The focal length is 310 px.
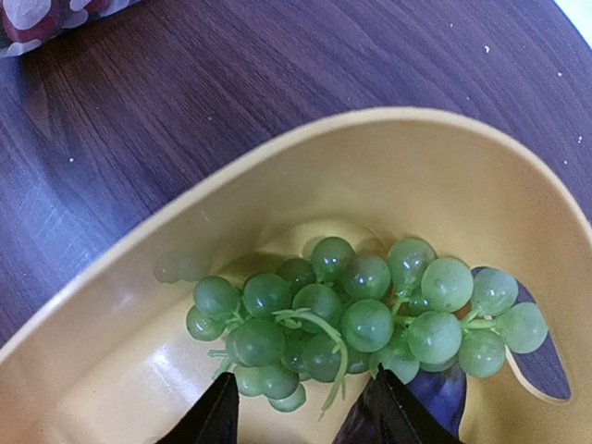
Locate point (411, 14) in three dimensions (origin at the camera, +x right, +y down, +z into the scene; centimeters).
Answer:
(7.6, -14.2, 17.5)

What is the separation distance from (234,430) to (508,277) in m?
0.107

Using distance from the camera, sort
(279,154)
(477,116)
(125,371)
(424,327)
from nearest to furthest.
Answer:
1. (279,154)
2. (424,327)
3. (125,371)
4. (477,116)

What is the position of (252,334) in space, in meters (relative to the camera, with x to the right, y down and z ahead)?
(-0.018, 0.042, 0.109)

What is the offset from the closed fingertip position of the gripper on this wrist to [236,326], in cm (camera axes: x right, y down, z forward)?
(-2.8, -1.1, 2.9)

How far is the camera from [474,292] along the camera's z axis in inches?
3.87

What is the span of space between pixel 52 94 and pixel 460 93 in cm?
27.2

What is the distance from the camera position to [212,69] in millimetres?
163

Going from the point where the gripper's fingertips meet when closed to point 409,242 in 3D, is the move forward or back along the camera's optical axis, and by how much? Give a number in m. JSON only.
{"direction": "forward", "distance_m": 0.021}

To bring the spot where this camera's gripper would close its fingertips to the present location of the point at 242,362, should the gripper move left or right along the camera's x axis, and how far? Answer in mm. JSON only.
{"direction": "left", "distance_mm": 24}

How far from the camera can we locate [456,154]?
2.21 inches

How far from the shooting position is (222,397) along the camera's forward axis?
75 millimetres

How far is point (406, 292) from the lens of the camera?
0.358 feet

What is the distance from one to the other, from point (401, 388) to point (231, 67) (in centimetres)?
17.5

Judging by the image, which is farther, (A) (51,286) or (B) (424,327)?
(A) (51,286)

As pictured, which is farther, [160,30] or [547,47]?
[547,47]

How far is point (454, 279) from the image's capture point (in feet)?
0.312

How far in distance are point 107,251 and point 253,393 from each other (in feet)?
0.363

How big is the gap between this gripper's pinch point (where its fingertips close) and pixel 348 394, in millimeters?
79

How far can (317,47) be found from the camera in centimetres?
16.8

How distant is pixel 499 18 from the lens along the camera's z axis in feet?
0.599

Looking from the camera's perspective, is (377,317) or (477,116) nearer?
(377,317)

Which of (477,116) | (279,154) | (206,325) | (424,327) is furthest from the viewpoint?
(477,116)

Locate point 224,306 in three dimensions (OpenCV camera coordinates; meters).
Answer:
(-0.031, 0.035, 0.120)

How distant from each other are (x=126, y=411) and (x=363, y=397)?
0.140 meters

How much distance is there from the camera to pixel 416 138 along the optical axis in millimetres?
53
